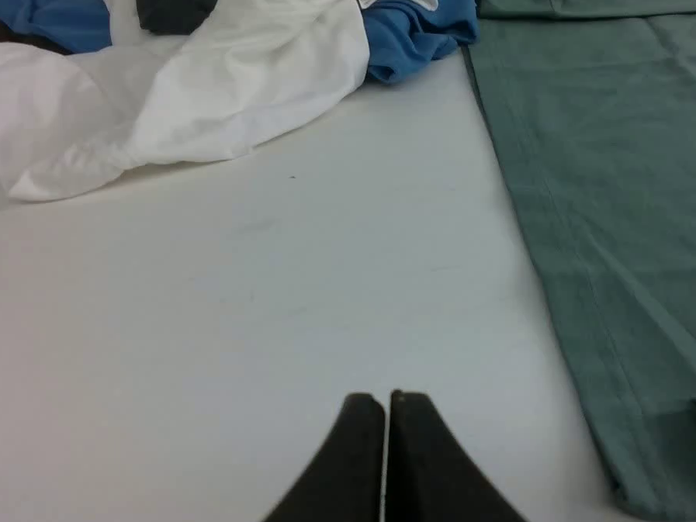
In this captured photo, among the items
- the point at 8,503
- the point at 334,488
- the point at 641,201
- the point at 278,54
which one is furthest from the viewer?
the point at 278,54

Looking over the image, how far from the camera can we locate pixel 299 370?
0.300 meters

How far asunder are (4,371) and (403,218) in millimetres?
204

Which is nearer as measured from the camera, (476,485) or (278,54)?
(476,485)

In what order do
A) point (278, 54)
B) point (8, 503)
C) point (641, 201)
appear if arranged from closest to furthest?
point (8, 503), point (641, 201), point (278, 54)

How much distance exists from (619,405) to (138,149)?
0.966 feet

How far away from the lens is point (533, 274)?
13.00 inches

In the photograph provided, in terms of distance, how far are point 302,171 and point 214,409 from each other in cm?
17.7

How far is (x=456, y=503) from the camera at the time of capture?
0.262 ft

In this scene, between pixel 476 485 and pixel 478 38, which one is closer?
pixel 476 485

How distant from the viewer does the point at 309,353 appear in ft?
1.004

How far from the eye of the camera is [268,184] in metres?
0.414

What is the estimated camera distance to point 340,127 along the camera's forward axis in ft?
1.500

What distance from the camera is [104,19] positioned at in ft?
1.861

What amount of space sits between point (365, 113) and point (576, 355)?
0.243m

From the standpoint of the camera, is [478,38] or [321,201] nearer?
[321,201]

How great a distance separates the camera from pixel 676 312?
0.965 feet

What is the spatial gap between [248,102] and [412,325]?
0.214 metres

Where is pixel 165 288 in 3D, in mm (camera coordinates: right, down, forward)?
(-90, 13, 351)

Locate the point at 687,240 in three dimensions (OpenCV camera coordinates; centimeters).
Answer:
(16.3, -1.0, 33.2)

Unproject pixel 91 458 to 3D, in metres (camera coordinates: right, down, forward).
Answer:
(-0.100, 0.077, 0.277)

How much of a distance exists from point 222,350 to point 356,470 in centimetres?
23.3

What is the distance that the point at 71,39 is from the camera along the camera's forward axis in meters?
0.555
